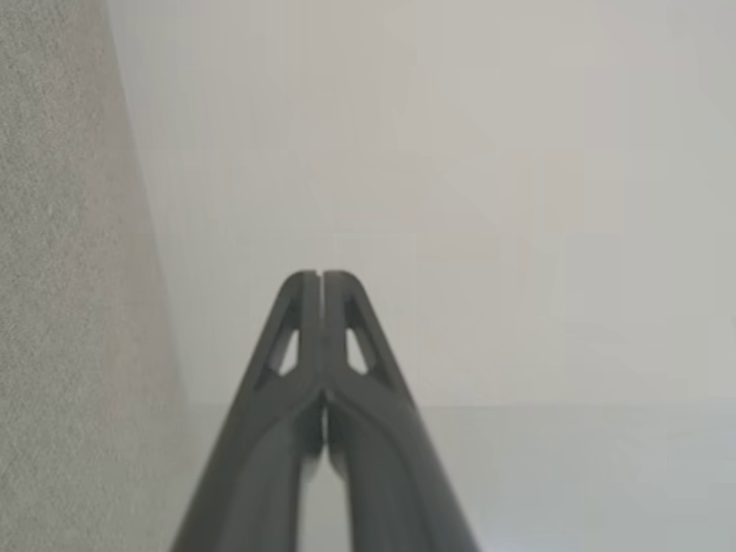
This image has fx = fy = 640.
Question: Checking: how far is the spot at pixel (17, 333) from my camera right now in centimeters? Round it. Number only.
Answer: 25

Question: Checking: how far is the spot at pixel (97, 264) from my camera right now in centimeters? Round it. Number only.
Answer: 33

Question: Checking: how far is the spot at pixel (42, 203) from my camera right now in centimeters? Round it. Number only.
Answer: 27

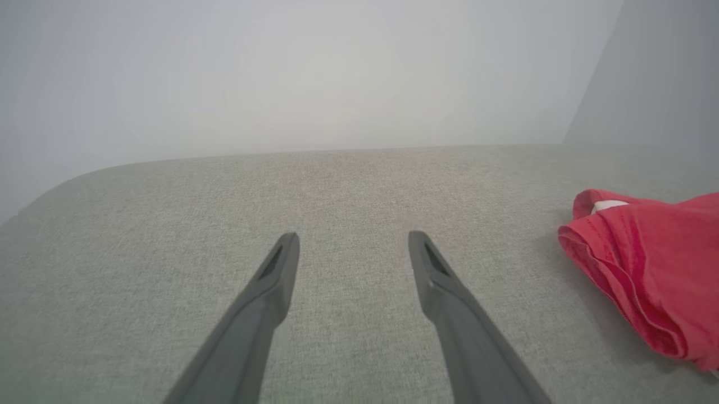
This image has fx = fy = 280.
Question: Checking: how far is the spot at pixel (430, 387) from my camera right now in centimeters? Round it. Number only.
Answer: 15

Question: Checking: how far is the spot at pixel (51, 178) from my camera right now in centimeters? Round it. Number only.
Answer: 51

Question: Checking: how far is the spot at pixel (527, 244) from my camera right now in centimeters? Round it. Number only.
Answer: 24

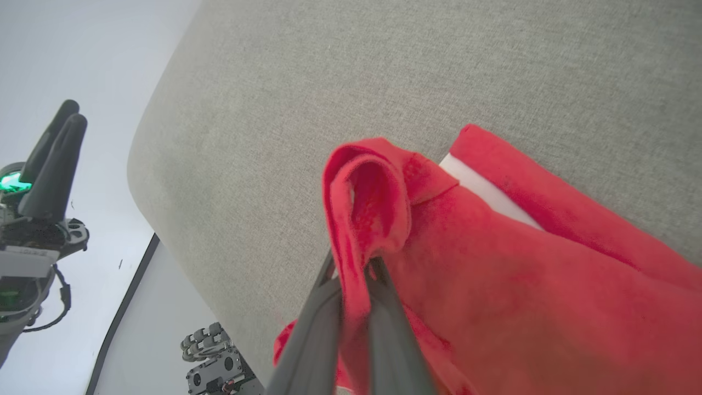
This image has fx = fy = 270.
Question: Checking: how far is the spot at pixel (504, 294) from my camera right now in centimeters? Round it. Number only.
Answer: 13

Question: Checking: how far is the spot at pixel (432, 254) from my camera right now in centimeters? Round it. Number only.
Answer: 15

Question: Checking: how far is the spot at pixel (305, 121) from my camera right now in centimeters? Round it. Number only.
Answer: 24

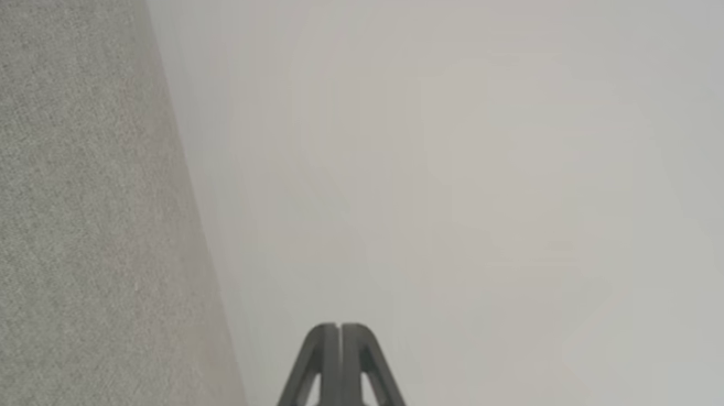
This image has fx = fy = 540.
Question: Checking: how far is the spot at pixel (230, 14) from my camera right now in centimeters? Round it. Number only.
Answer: 52

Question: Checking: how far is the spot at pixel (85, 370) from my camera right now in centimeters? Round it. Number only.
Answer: 23

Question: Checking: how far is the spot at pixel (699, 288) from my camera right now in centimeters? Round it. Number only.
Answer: 61

